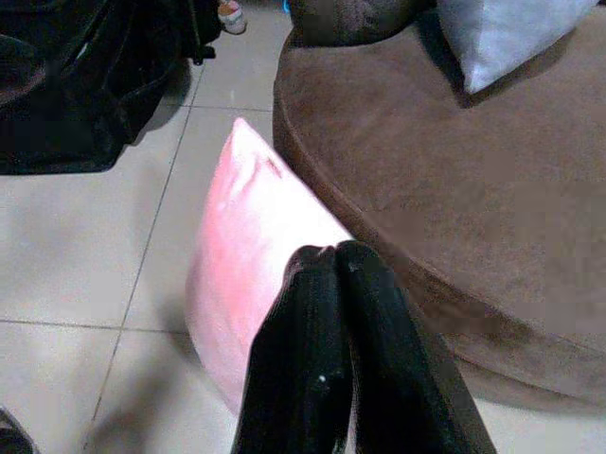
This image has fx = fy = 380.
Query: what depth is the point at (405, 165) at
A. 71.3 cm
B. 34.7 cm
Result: B
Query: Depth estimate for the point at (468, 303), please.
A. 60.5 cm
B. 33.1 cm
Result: B
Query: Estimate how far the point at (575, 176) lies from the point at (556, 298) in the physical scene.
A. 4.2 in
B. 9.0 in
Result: A
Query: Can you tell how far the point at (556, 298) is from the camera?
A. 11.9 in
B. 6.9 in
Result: A
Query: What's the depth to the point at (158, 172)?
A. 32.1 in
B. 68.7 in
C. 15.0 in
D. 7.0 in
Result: A
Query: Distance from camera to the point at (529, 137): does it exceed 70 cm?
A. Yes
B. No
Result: B
